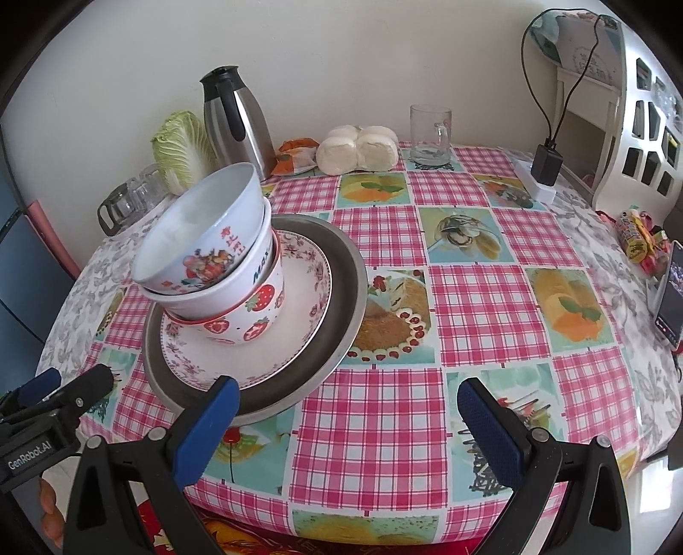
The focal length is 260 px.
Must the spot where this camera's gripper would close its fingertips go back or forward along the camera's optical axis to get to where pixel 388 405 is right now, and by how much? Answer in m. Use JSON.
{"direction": "forward", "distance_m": 0.075}

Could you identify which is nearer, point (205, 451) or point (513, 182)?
point (205, 451)

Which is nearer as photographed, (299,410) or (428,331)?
(299,410)

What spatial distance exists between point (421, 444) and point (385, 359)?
83mm

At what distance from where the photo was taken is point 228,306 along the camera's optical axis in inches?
6.31

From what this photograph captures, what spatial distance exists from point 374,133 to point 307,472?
0.501 metres

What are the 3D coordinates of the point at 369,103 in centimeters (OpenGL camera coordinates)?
(5.6, 46.9, -49.1)

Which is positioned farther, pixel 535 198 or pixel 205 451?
pixel 535 198

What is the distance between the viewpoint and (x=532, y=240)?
294 mm

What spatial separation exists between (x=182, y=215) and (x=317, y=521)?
27.0 cm

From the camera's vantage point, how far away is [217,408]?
8.0 centimetres

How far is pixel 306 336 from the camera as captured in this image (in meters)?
0.201

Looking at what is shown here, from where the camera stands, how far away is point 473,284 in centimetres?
26.5

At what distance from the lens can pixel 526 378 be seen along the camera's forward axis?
0.194 metres

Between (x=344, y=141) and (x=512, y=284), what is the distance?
0.350 m

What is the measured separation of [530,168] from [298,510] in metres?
0.615

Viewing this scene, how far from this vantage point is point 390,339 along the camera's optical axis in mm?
241

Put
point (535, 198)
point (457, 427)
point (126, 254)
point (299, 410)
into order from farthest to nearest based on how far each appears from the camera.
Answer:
point (126, 254)
point (535, 198)
point (299, 410)
point (457, 427)

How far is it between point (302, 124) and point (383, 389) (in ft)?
2.058

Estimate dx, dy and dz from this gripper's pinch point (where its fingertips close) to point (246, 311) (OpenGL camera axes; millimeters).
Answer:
(-70, 30, -44)

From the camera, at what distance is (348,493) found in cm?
16.1

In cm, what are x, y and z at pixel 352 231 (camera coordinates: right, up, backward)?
(0.8, 9.2, -34.0)

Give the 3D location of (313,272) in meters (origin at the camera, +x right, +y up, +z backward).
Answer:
(-0.030, 0.027, -0.244)

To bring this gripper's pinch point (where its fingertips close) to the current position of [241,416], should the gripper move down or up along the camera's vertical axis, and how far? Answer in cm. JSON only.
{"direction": "down", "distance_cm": 4.0}

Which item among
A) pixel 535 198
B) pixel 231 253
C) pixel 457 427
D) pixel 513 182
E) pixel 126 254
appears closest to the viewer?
pixel 231 253

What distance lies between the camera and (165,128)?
0.364 metres

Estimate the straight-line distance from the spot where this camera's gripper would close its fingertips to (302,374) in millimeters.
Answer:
53
